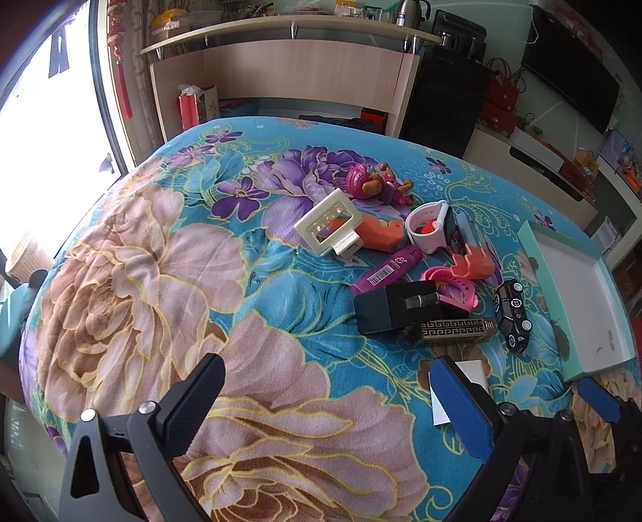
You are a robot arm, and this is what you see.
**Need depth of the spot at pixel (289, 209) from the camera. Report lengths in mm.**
249 millimetres.

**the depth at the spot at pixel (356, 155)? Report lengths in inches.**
13.1 inches.

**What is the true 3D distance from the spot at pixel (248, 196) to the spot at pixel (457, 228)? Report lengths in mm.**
249 millimetres.

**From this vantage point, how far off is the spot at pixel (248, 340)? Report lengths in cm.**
16.5 centimetres.

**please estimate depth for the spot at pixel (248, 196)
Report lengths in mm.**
254 millimetres.

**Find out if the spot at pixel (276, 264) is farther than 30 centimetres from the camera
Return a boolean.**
False

